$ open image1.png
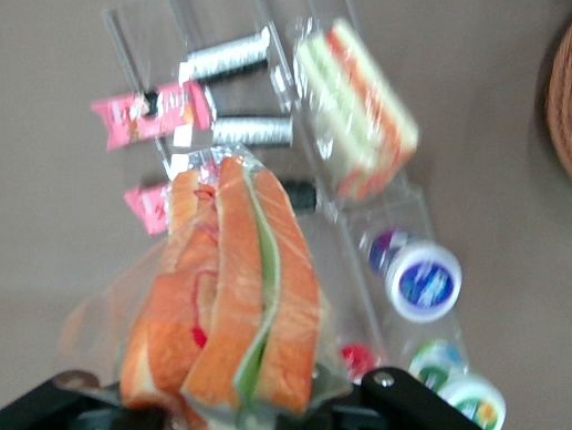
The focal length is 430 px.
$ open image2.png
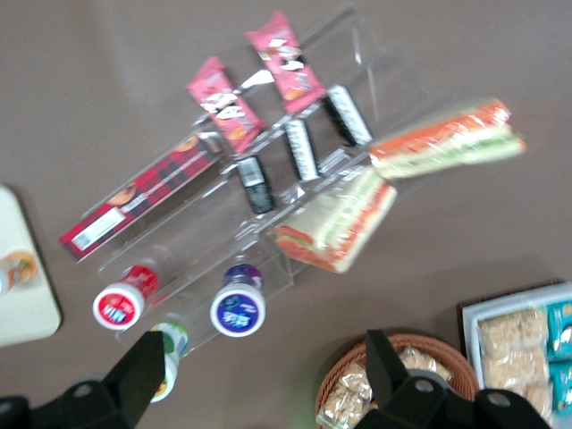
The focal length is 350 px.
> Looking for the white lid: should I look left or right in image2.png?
left
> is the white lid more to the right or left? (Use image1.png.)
right
